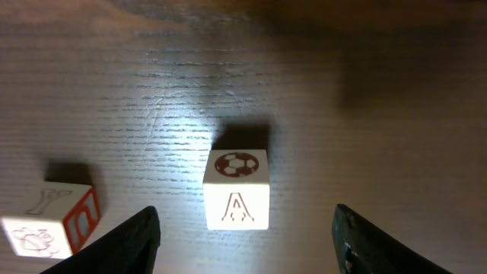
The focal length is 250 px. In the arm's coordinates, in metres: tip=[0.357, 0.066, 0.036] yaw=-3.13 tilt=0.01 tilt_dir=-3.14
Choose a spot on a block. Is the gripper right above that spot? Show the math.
Block: pixel (236, 180)
Spot straight below the gripper: (240, 196)
Offset right in the image ≈ -0.002 m
Offset up in the image ≈ 0.006 m
Image right, in the arm's axes = (cos(yaw), sin(yaw)) = (cos(-3.13), sin(-3.13)) = (-1.000, -0.012)
Image up, in the arm's axes = (-sin(yaw), cos(yaw)) = (0.012, -1.000)
Move = offset right × image right + offset up × image up = -0.002 × (-1.000, -0.012) + 0.006 × (0.012, -1.000) = (0.002, -0.006) m
New position = tip + move = (0.357, 0.066) + (0.002, -0.006) = (0.359, 0.060) m
Distance to move = √(0.002² + (-0.006)²) = 0.006 m
Lined up (within 0.02 m)? 0.006 < 0.02, so yes
